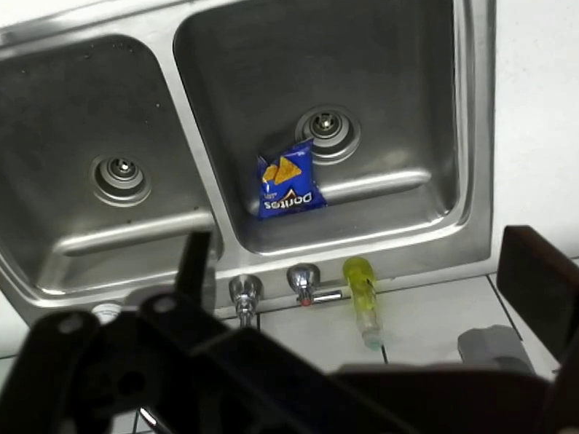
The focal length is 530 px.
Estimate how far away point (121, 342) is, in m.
0.112
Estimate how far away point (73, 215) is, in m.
0.959
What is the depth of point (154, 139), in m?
0.872
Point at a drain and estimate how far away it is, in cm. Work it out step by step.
Position in the image: (328, 124)
Edge pixels: (313, 144), (351, 116)
Size in pixels = sqrt((351 - 313)^2 + (144 - 116)^2) = 47 px
True size ≈ 7.6 cm
Depth = focal length * true size / size in pixels = 530 * 7.6 / 47 = 85.7 cm
